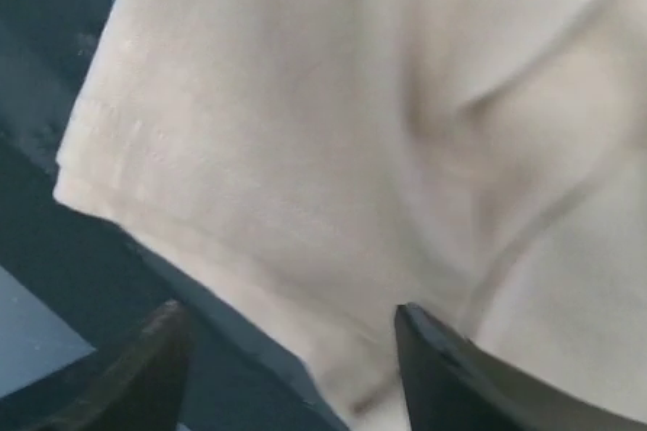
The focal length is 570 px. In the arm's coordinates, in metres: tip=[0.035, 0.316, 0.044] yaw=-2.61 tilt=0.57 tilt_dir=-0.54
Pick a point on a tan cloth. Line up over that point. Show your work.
Tan cloth: pixel (463, 105)
Where the gripper would land: (317, 275)
Error right in the picture ≈ 0.038 m
Error up in the picture ≈ 0.052 m
Picture right, in the arm's axes = (cos(yaw), sin(yaw)) = (cos(-2.61), sin(-2.61)) = (-0.862, -0.507)
Picture up, in the arm's axes = (-sin(yaw), cos(yaw)) = (0.507, -0.862)
Move = error right × picture right + error up × picture up = 0.038 × (-0.862, -0.507) + 0.052 × (0.507, -0.862) = (-0.006, -0.064) m
Target = tip + move = (0.035, 0.316) + (-0.006, -0.064) = (0.029, 0.252) m
Length of the move = √((-0.006)² + (-0.064)²) = 0.064 m
Lined up to begin with (within 0.02 m)? 0.064 ≥ 0.02, so no
